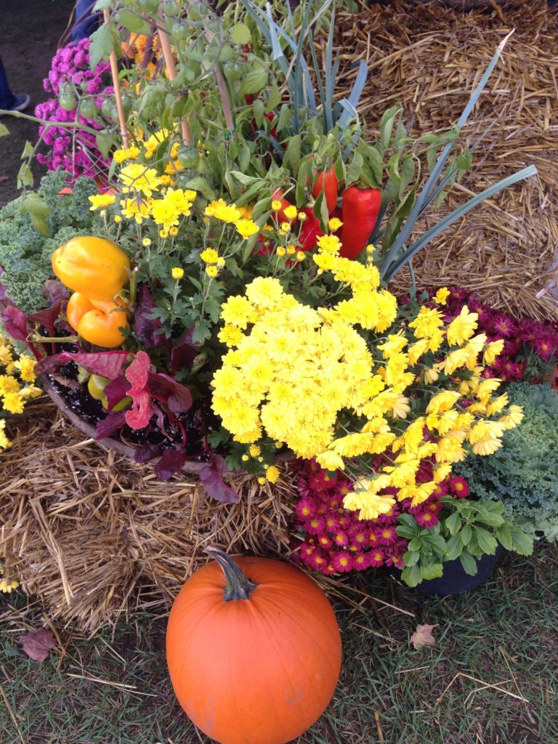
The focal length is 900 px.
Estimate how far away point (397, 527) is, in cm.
132.1
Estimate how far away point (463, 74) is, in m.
1.49
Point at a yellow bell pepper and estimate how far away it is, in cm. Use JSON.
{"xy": [91, 267], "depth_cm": 109.7}
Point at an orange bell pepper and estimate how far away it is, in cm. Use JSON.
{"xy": [96, 320], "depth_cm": 113.8}
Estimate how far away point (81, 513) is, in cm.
136.6
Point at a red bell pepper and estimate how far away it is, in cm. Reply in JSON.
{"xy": [358, 219], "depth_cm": 120.2}
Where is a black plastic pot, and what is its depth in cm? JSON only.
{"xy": [459, 577], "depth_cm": 140.8}
